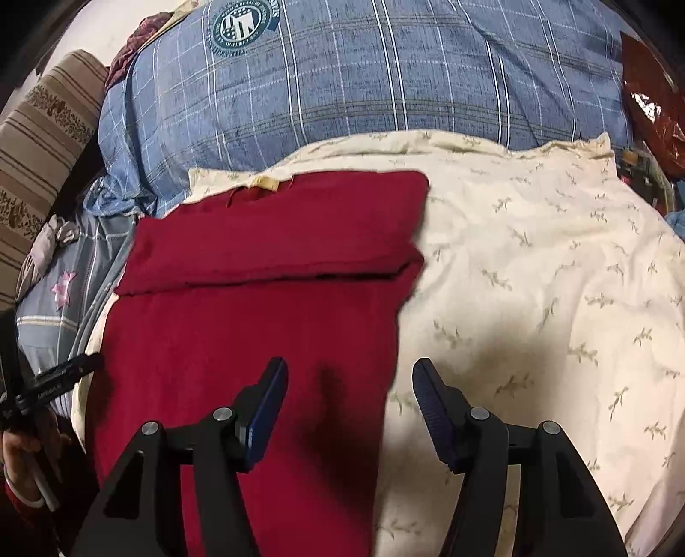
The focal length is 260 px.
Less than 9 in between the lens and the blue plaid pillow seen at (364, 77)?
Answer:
Nope.
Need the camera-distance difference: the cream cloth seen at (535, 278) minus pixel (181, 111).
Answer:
Around -7.6 in.
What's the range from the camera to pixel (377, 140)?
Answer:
Around 13.3 in.
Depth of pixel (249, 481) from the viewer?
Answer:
Around 4.7 in.
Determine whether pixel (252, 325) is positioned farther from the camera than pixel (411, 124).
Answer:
Nope.
